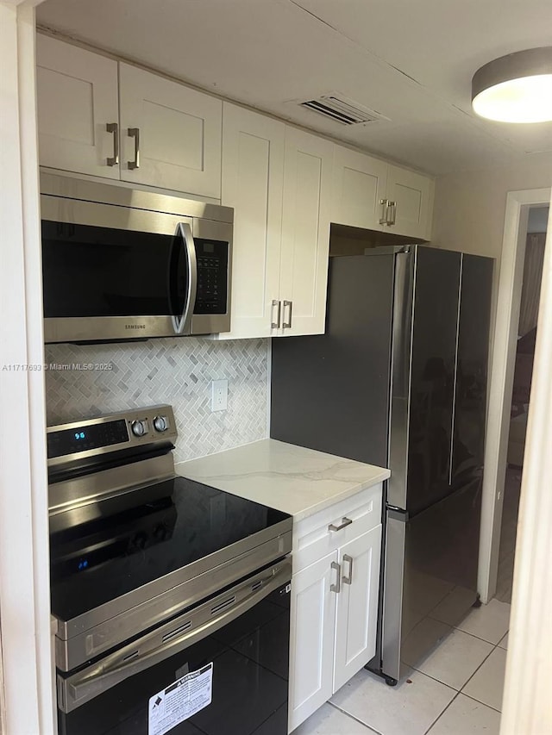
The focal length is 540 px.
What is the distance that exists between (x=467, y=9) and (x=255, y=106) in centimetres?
80

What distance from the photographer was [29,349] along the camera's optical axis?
37.6 inches

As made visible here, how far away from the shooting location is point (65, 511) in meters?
1.67

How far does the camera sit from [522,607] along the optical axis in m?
0.59

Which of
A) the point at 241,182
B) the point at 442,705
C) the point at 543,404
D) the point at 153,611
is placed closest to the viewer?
the point at 543,404

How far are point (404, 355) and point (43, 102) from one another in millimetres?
1409

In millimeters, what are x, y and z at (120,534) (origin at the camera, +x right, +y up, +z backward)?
(-449, -483, -1562)

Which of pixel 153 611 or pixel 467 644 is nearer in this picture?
pixel 153 611

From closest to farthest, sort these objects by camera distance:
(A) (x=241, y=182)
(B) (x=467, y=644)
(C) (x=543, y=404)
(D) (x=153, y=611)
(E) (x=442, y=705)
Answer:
1. (C) (x=543, y=404)
2. (D) (x=153, y=611)
3. (A) (x=241, y=182)
4. (E) (x=442, y=705)
5. (B) (x=467, y=644)

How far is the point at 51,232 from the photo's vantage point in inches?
50.4

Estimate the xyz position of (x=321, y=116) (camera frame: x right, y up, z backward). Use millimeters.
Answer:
(161, 892, -1924)

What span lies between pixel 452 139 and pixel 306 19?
3.75ft

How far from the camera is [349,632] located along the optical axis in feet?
6.78

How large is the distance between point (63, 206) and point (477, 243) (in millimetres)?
2099

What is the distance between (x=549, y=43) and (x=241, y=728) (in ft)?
6.68

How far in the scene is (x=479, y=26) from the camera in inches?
50.4

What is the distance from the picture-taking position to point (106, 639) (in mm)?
1205

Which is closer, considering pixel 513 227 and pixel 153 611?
pixel 153 611

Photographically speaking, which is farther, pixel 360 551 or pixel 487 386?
pixel 487 386

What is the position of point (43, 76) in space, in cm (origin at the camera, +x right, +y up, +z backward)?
(-55, 69, -129)

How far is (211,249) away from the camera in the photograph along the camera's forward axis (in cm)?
168

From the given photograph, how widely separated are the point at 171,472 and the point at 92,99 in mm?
1250

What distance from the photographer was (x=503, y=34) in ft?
4.32
